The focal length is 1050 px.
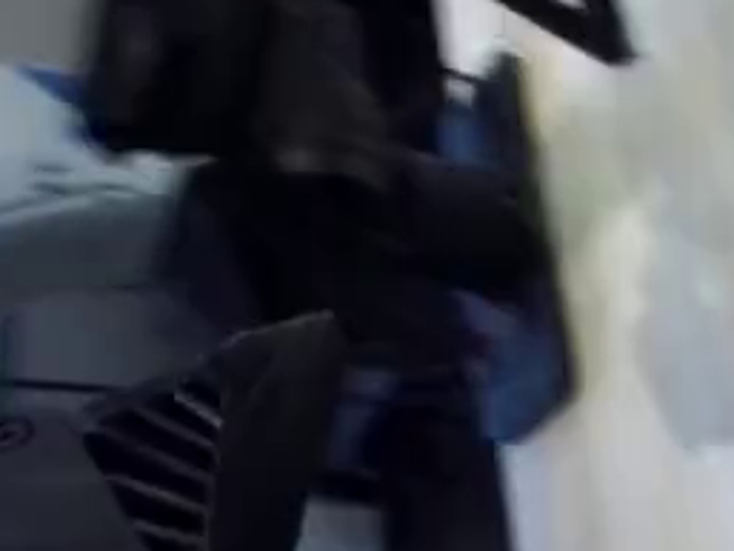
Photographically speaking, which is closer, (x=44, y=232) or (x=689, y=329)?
(x=689, y=329)

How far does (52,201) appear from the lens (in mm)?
446

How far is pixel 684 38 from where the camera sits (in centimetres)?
41.9

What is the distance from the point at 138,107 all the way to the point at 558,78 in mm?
263

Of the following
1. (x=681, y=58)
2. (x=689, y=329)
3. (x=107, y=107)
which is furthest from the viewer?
(x=681, y=58)

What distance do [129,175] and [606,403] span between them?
22.1 centimetres

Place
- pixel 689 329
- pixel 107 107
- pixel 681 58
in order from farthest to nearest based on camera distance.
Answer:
pixel 681 58 > pixel 689 329 > pixel 107 107

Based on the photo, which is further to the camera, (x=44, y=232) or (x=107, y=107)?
(x=44, y=232)

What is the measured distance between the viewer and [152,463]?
153 millimetres

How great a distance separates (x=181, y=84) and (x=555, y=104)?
252 millimetres

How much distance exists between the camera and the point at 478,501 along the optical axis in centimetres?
233.8

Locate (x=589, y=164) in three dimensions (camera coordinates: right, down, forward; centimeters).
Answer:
(10.2, -5.1, 47.2)

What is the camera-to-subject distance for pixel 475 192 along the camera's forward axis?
493 millimetres

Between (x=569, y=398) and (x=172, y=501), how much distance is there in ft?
1.09

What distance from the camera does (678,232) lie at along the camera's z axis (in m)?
0.40

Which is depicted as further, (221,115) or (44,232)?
(44,232)

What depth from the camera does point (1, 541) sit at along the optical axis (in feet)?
0.45

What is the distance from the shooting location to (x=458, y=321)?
53.6 centimetres

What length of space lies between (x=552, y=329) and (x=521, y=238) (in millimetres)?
52

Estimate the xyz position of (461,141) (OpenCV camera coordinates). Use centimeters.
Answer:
(5.2, -7.4, 57.4)

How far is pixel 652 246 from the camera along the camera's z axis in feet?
1.37

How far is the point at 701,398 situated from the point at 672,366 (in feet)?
0.07

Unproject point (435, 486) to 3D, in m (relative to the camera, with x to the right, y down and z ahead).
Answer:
(0.162, 0.490, 2.443)
